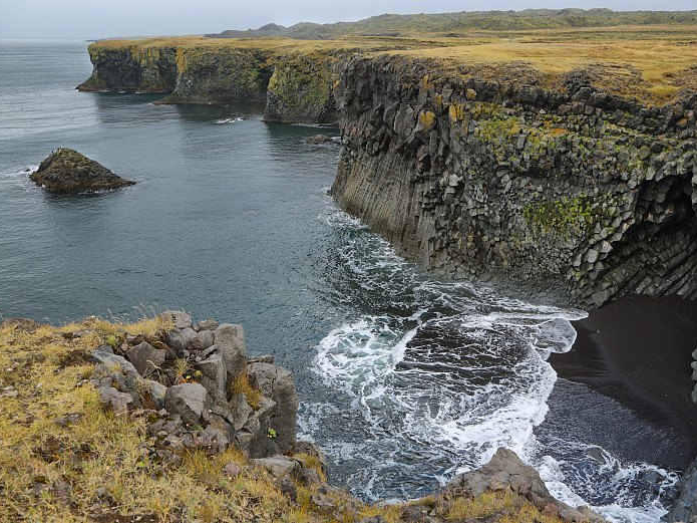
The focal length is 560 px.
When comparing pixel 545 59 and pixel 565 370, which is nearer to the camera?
pixel 565 370

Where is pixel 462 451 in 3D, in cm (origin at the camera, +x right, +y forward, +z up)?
(497, 2400, -823)

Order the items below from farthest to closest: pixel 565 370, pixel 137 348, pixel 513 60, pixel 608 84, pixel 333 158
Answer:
pixel 333 158 → pixel 513 60 → pixel 608 84 → pixel 565 370 → pixel 137 348

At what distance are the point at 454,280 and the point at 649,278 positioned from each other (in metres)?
12.8

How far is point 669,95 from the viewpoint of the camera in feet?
113

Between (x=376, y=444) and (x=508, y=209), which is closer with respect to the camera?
(x=376, y=444)

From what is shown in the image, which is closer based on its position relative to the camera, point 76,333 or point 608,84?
point 76,333

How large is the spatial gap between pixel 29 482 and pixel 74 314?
2648 centimetres

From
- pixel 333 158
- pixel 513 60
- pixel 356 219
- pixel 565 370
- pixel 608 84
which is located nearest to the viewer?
pixel 565 370

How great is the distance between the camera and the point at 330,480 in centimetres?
2253

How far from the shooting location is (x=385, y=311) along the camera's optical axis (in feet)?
121

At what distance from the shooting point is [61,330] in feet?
61.0

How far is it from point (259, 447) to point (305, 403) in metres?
9.63

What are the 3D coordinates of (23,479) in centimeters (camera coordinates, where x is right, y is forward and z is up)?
(-711, 1236, -477)

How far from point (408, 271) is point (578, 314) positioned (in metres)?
13.0

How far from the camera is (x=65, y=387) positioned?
15.3 m

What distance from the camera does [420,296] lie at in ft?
127

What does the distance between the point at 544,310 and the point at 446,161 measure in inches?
561

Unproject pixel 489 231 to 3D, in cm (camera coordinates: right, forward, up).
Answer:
(1024, 3996, 218)

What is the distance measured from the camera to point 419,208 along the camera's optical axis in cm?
4602

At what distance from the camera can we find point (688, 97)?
106 feet

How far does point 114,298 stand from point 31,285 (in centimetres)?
705

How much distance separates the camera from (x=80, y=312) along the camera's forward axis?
3679 cm
